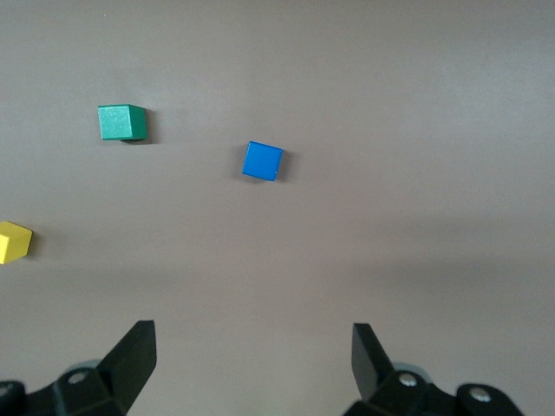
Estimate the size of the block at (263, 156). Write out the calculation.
Real size ≈ 4.7 cm
Opposite edges: (258, 177), (266, 145)
Size in pixels = √((266 − 258)² + (177 − 145)²) = 33 px
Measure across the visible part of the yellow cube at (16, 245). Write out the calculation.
Real size ≈ 5.8 cm
Opposite edges: (16, 224), (16, 258)
Size in pixels = 258 − 224 = 34 px
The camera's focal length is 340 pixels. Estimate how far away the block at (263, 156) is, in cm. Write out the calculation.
Distance = focal length × real size / size in pixels = 340 × 4.7 / 33 = 48.4 cm
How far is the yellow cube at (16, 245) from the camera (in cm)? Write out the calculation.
Distance = focal length × real size / size in pixels = 340 × 5.8 / 34 = 58.0 cm
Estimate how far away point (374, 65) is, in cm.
50.9
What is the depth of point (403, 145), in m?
0.53
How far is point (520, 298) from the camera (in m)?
0.56
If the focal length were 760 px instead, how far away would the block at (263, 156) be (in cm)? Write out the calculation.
Distance = focal length × real size / size in pixels = 760 × 4.7 / 33 = 108.2 cm
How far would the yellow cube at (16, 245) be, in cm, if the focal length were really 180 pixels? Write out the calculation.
Distance = focal length × real size / size in pixels = 180 × 5.8 / 34 = 30.7 cm
